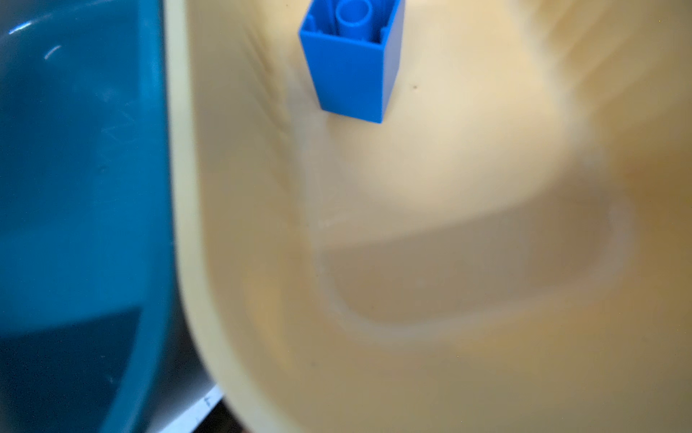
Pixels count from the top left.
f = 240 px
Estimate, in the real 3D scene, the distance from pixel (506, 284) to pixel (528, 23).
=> 127 mm
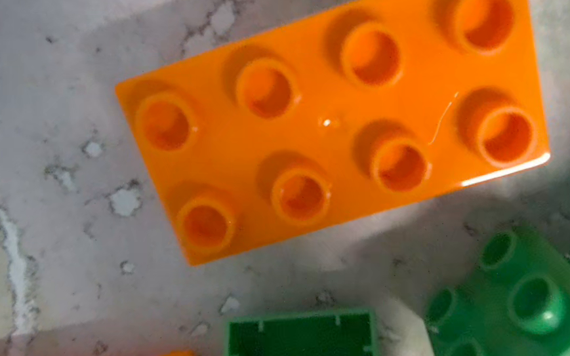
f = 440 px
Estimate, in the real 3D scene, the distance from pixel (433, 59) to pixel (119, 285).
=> 83 mm
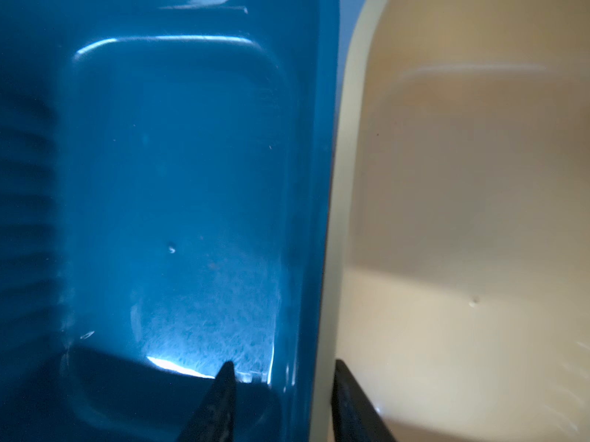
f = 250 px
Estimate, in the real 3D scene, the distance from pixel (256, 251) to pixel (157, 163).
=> 76 mm
